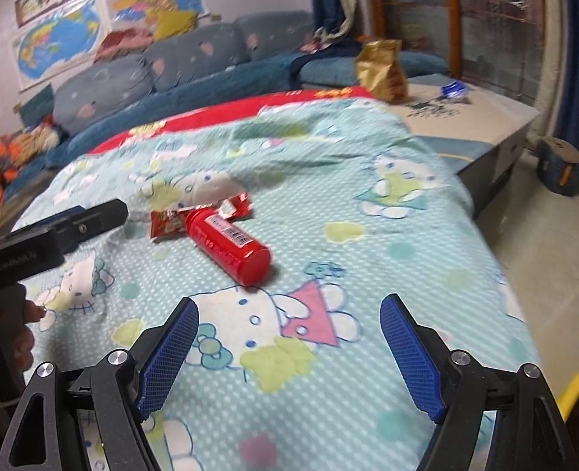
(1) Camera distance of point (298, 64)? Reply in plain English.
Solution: 186.9 centimeters from the camera.
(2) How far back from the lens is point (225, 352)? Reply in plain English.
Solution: The camera is 17.3 centimeters from point (225, 352).
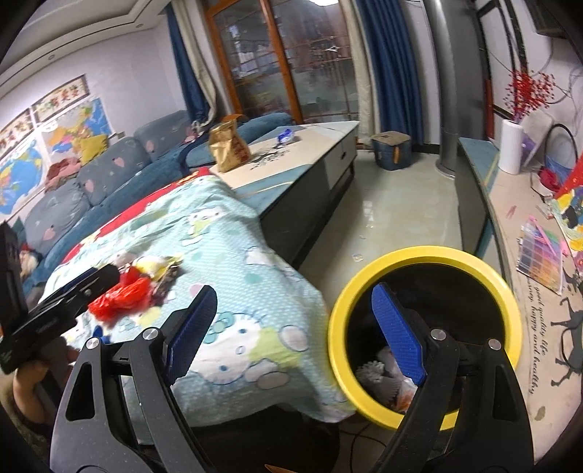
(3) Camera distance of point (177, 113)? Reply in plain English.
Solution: 266.2 centimeters from the camera.
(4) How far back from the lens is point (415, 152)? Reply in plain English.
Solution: The camera is 175.0 centimeters from point (415, 152).
